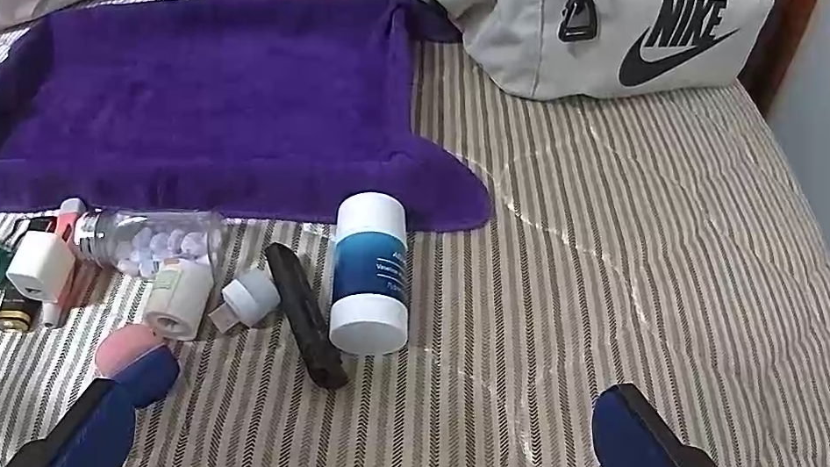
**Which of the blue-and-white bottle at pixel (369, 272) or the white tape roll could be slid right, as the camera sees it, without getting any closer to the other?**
The blue-and-white bottle.

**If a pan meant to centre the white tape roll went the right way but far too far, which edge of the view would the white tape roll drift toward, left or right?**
Right.

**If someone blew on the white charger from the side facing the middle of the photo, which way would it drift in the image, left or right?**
Left.

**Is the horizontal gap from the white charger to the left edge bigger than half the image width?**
No.

